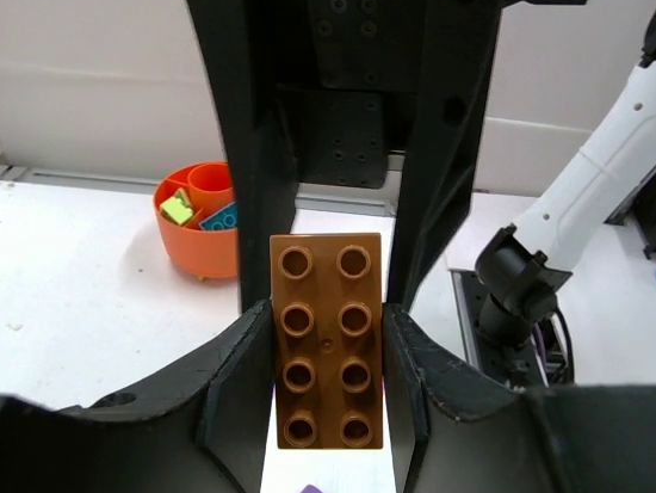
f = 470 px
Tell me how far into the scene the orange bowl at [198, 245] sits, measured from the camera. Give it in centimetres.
54.5 centimetres from the camera.
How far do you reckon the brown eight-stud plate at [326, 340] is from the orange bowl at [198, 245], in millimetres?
My estimate is 438 millimetres.
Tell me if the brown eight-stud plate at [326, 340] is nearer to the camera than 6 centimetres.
no
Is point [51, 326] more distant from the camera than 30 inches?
no
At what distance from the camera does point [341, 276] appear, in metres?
Estimated at 0.137 metres.
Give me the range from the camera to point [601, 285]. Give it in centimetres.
The camera is 65.2 centimetres from point [601, 285].
